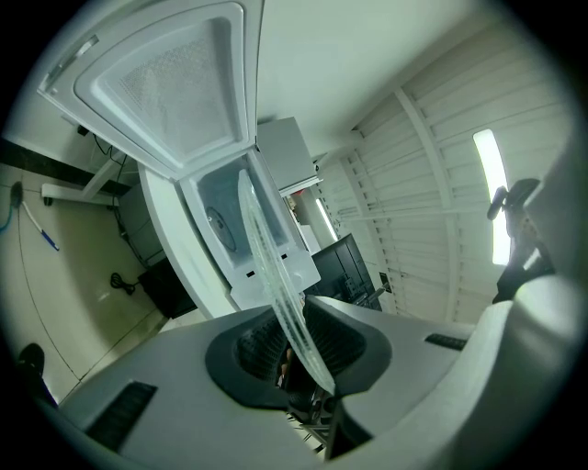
1. As seen in the photo, which lies farther from the camera: the spot at pixel (245, 138) or the spot at pixel (227, 298)?
the spot at pixel (227, 298)
2. As seen in the photo, which lies farther from the camera: the spot at pixel (400, 121) or the spot at pixel (199, 255)?
the spot at pixel (400, 121)
3. As seen in the photo, which lies farther from the camera: the spot at pixel (342, 285) or the spot at pixel (291, 165)?
the spot at pixel (342, 285)
4. Distance of the spot at pixel (323, 111) from the lens, in inches?
41.5in
5. Any idea how far the spot at pixel (199, 255) is from the spot at pixel (342, 285), in inches?
48.7in
